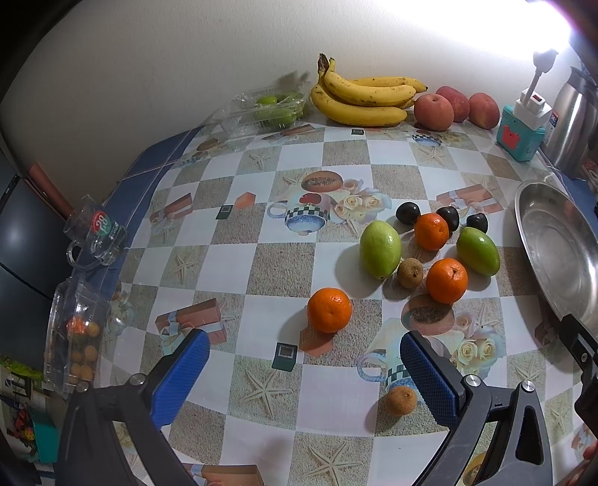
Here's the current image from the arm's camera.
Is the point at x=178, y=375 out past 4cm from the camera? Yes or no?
Yes
